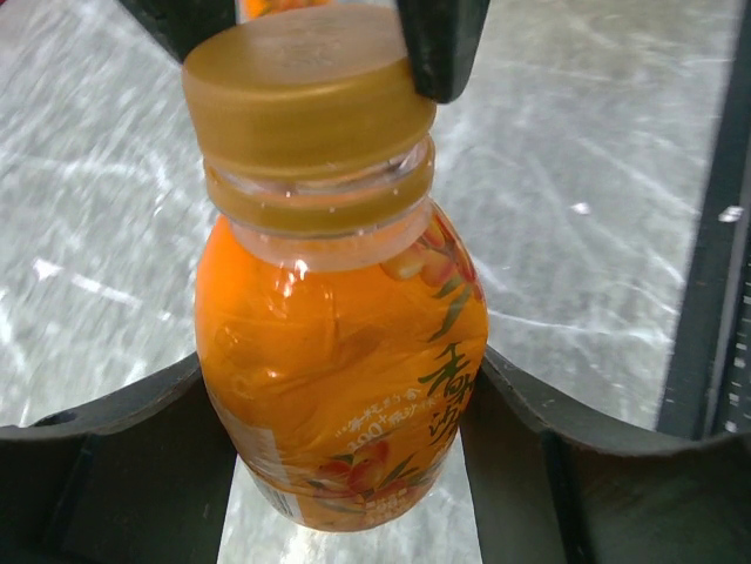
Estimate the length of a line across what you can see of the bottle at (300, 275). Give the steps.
Actual span ≈ 5.3 cm
Endpoints: (195, 302), (456, 237)
Span in the image = √((456 − 195)² + (302 − 237)²) = 269 px
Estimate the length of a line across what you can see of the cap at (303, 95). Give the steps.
Actual span ≈ 3.2 cm
Endpoints: (195, 127), (409, 65)
Span in the image = √((409 − 195)² + (127 − 65)²) = 223 px
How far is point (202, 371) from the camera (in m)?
0.098
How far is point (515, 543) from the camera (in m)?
0.086
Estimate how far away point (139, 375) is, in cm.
29.9
